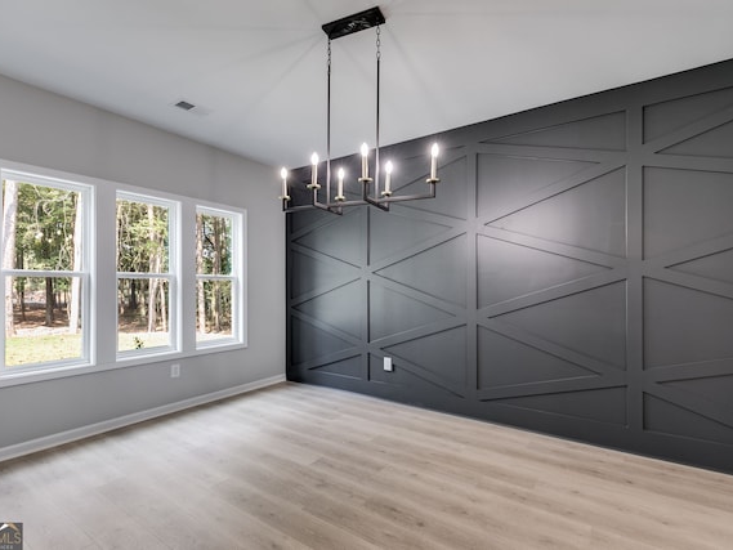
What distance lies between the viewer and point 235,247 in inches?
181

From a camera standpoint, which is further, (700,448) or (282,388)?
(282,388)

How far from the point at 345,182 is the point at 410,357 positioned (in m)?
2.23

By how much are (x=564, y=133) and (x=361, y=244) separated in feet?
7.55

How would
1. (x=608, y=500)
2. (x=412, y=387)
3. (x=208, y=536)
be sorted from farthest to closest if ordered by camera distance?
1. (x=412, y=387)
2. (x=608, y=500)
3. (x=208, y=536)

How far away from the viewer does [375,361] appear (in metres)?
4.36

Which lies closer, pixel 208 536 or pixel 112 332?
pixel 208 536

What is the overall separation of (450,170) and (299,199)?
2114mm

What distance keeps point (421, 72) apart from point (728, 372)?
3033 millimetres

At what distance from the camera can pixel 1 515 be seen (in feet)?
6.64

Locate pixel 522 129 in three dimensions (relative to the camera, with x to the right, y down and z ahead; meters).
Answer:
(1.43, -1.34, 3.50)

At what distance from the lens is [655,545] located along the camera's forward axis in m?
1.93

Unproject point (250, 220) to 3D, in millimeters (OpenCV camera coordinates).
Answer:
(-1466, -682, 4671)

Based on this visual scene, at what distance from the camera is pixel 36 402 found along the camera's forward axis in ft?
9.31

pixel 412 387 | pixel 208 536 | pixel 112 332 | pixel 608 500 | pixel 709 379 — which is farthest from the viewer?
pixel 412 387

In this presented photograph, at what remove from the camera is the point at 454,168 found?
3874 mm

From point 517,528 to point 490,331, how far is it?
1817 millimetres

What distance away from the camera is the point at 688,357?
9.21 ft

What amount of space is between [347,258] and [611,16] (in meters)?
3.17

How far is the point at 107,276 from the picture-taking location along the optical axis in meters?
3.31

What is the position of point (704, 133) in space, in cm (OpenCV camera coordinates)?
(243, -102, 280)

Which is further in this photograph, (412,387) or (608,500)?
(412,387)

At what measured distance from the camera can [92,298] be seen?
3214 millimetres
